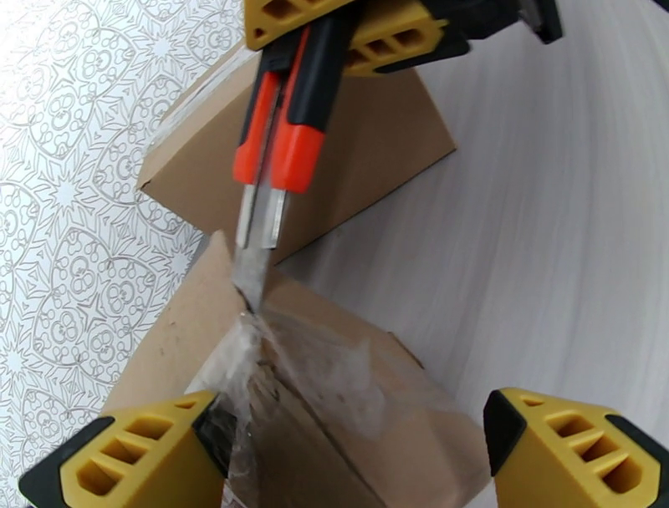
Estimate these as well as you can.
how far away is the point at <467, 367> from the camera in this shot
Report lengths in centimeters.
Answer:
21.5 cm
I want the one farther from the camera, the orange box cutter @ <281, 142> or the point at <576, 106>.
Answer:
the point at <576, 106>
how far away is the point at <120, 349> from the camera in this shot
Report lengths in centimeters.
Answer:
39.6 cm
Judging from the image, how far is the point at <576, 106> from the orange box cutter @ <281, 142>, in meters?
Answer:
0.283 m
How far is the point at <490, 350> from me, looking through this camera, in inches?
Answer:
8.3 in
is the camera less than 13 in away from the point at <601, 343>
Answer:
yes
